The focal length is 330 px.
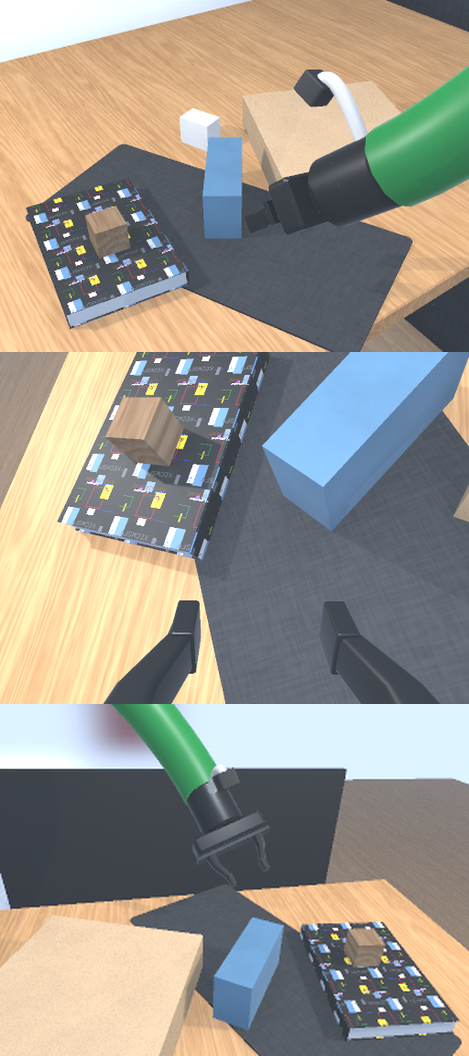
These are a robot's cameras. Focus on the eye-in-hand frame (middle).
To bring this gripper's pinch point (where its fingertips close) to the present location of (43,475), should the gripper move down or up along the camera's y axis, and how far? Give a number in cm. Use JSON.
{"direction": "up", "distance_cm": 9.4}

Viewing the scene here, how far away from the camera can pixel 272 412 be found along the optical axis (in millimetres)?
284

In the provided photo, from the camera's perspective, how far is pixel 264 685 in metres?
0.209

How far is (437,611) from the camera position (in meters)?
0.193

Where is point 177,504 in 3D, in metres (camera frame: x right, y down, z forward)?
(-0.044, -0.018, 0.254)

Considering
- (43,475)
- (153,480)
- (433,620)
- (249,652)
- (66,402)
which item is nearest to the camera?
(433,620)

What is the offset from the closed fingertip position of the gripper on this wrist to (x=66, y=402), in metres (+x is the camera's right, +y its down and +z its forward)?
(-0.210, -0.186, 0.257)

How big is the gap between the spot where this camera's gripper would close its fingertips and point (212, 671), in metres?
0.112

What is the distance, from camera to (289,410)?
0.915ft

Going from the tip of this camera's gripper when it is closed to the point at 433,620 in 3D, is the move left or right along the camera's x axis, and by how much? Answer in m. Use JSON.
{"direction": "right", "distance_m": 0.105}

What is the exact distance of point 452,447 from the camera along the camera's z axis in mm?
224

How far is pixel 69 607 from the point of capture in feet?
0.931

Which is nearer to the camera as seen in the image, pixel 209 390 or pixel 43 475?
pixel 209 390

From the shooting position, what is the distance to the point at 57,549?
0.312 meters

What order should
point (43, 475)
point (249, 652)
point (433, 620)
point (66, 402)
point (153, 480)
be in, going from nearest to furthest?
point (433, 620)
point (249, 652)
point (153, 480)
point (43, 475)
point (66, 402)

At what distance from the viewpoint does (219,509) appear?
10.48 inches

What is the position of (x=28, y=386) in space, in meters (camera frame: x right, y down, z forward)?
(-1.342, -0.924, 2.158)

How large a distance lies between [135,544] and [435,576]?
0.223 metres

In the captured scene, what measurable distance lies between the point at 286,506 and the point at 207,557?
0.235 ft

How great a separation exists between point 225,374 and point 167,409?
6.8cm

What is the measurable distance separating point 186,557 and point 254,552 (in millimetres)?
57

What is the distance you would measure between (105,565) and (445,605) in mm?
254

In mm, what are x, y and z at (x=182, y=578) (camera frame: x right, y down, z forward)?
(-40, 39, 258)

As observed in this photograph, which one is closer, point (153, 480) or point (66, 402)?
point (153, 480)

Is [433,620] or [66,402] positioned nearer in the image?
[433,620]

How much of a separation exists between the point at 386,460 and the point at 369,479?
17 mm

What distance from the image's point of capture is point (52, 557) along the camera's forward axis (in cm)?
31.0
